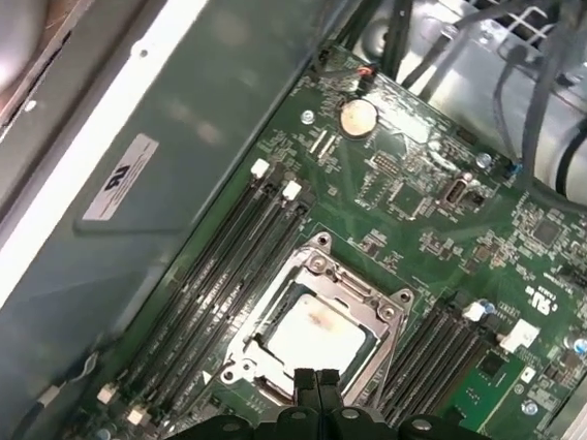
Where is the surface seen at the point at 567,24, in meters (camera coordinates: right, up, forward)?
(0.106, 0.076, 0.160)

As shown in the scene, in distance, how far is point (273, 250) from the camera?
22.8 cm

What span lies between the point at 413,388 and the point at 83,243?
186 millimetres

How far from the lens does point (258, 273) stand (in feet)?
0.751

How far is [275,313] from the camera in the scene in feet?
0.751

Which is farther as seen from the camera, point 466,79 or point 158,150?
point 466,79

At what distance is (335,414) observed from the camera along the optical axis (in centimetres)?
11.4

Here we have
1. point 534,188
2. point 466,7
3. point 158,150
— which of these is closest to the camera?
point 158,150

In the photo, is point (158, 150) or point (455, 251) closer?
point (158, 150)

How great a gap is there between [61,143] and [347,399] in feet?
0.658

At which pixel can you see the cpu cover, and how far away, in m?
(382,306), 0.223 m

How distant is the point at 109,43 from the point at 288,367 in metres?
0.185

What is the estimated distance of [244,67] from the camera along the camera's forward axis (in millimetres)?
154

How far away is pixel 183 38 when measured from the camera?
3.36 inches

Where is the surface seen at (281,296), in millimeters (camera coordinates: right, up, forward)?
(-7, -43, 226)

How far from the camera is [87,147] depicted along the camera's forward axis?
3.31 inches

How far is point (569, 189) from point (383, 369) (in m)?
0.152

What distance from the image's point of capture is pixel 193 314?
0.757ft
